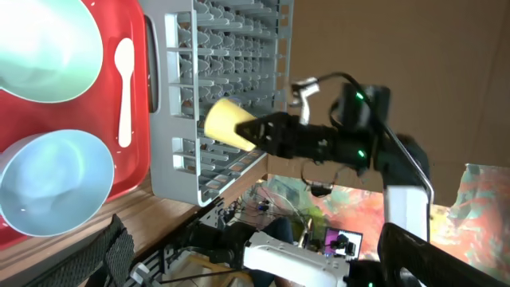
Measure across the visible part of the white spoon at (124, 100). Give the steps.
Physical size ≈ 15.7 cm
Endpoints: (124, 38), (124, 147)
Apparent size = 147 - 38 = 109 px
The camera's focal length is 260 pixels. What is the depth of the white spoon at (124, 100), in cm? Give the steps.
Distance = focal length × physical size / apparent size = 260 × 15.7 / 109 = 37.4 cm
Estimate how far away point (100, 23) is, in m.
0.334
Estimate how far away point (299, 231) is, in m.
2.820
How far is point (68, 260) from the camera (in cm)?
6.5
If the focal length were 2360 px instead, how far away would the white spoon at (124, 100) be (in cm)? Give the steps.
Distance = focal length × physical size / apparent size = 2360 × 15.7 / 109 = 339.9 cm
